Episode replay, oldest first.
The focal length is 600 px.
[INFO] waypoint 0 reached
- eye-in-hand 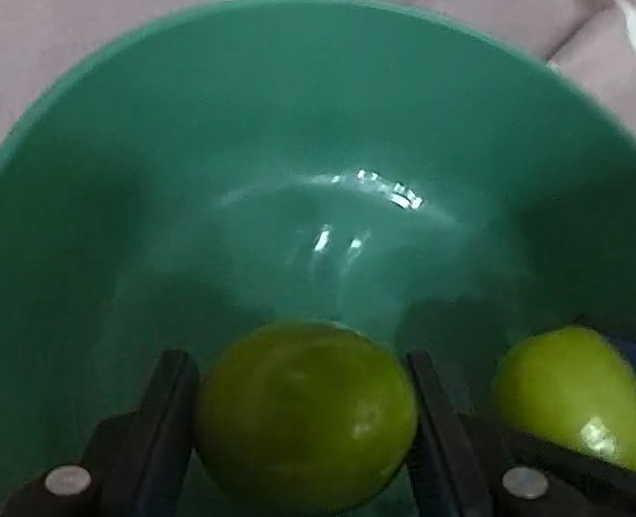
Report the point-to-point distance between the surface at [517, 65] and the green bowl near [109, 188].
Approx. 139 mm

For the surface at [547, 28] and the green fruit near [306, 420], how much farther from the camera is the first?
Approx. 281 mm

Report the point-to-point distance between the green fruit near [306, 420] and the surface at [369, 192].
Approx. 148 mm

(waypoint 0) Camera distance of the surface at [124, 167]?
Approx. 169 mm

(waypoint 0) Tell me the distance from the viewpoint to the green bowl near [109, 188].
Approx. 166 mm

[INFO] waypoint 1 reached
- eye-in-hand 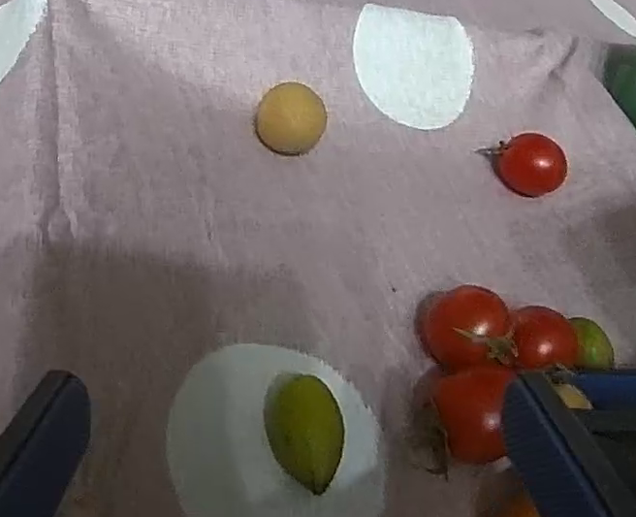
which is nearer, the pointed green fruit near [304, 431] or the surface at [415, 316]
The pointed green fruit near [304, 431]

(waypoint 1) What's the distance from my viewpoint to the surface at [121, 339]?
Approx. 143 mm

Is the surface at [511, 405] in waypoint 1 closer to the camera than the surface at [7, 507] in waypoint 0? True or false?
False

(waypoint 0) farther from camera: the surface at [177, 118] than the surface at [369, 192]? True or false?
False

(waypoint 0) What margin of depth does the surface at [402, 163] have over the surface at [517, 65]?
Approx. 36 mm

